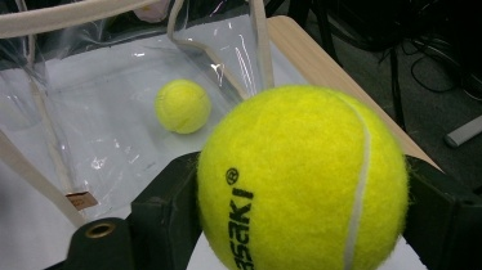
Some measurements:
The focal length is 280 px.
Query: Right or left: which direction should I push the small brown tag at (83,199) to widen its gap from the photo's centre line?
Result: Left
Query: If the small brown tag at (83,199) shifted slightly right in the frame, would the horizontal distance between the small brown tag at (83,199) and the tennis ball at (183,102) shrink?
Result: Yes
